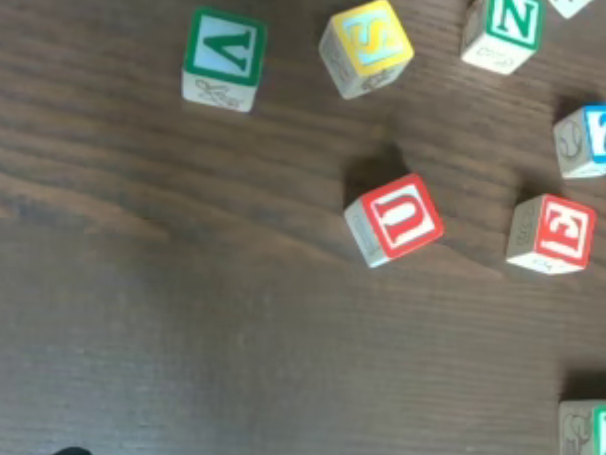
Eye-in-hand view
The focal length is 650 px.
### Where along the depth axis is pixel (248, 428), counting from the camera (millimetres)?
~282 millimetres

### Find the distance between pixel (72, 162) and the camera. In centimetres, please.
~29.0 centimetres

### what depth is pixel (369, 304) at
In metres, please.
~0.300 metres

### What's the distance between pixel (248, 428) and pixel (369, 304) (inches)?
~3.0 inches

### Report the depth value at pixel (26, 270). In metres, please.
~0.280 metres

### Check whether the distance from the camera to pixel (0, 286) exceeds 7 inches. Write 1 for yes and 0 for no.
1

